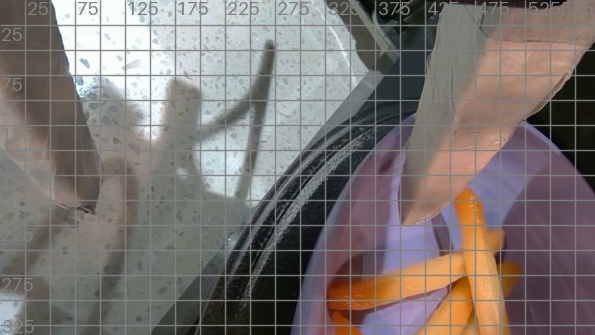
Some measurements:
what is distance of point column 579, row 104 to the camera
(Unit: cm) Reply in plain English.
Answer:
It's about 27.2 cm away.
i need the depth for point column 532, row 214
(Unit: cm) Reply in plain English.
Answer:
Roughly 20.8 cm from the viewpoint.
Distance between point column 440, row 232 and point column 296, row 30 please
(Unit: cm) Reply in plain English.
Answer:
Best guess: 13.8 cm.
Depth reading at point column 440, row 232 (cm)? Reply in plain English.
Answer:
Maybe 18.1 cm.
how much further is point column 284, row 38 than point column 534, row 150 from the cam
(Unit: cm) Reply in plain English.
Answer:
Estimated 4.5 cm.
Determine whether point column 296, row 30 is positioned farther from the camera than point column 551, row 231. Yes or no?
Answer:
Yes.
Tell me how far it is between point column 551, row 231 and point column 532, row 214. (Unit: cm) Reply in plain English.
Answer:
Roughly 1.2 cm in a straight line.
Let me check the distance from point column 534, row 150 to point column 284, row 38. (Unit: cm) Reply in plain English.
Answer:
It's about 13.8 cm.
